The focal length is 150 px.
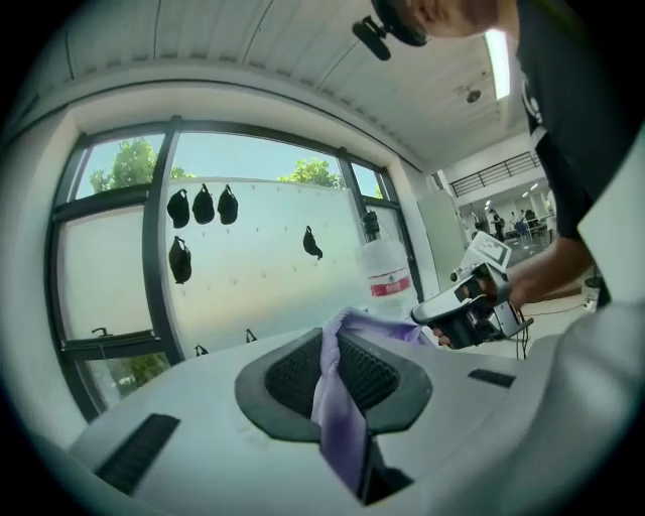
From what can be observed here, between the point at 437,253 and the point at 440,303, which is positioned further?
the point at 437,253

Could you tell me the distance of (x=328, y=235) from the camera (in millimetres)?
1308

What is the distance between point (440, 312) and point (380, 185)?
2388mm

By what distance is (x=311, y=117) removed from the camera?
1101 millimetres

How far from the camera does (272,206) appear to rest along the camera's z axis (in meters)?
1.05

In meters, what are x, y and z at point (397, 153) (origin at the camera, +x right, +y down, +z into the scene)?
(1.093, -1.579, 1.955)

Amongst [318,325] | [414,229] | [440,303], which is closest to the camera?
[440,303]

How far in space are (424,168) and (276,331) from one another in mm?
3749

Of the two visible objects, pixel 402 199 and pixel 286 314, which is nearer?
pixel 286 314

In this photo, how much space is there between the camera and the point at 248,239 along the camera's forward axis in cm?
91.8

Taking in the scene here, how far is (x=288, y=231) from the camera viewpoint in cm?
109.6

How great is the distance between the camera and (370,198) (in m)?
1.69

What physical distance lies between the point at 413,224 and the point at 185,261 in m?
2.44

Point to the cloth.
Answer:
(337, 402)

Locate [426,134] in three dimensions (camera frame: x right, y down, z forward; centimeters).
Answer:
(155.9, -189.5, 172.4)

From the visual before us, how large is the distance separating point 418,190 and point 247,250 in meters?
2.59

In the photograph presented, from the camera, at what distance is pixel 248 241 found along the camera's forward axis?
0.92 meters

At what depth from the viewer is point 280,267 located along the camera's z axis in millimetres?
1013
